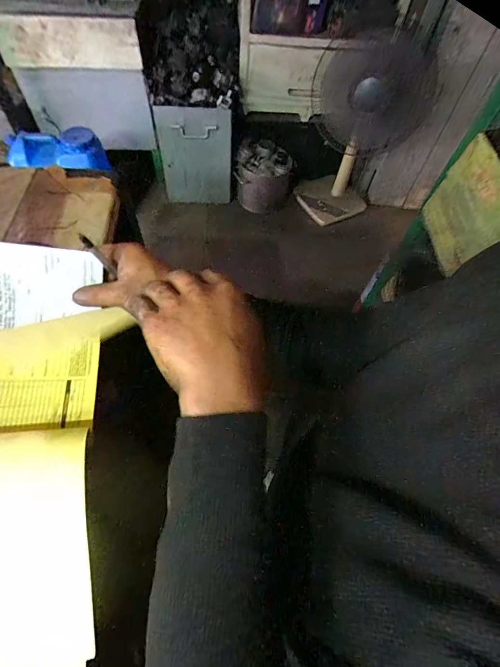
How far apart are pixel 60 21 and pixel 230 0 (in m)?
0.65

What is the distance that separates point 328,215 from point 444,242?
3.645 feet

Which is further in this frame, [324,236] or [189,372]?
[324,236]

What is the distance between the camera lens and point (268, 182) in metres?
1.60

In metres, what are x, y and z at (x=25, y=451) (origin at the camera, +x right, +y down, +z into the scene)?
(-0.187, 0.098, 0.285)

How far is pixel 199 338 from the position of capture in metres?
0.25

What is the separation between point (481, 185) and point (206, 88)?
1.19 m

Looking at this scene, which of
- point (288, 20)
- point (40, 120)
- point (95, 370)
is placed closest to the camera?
point (95, 370)

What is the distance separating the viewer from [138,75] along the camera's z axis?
1301mm

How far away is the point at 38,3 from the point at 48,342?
1.55 m

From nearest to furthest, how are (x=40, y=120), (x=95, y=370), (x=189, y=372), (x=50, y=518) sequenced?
(x=189, y=372)
(x=50, y=518)
(x=95, y=370)
(x=40, y=120)

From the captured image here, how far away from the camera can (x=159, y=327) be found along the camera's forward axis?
10.38 inches

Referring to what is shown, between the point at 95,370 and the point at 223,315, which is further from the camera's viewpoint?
the point at 95,370

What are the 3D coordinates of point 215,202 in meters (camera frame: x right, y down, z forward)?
(-0.170, -0.648, 1.688)

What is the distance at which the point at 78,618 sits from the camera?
26.5 cm

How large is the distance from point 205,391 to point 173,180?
1.58 m

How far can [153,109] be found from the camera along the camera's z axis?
4.552 feet

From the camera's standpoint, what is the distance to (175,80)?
1356 mm

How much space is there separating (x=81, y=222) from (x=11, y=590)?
409 millimetres

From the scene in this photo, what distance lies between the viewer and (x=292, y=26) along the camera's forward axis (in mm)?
1301

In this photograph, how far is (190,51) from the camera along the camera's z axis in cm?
131.0

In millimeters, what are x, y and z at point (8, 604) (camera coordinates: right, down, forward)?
(-182, 204, 258)
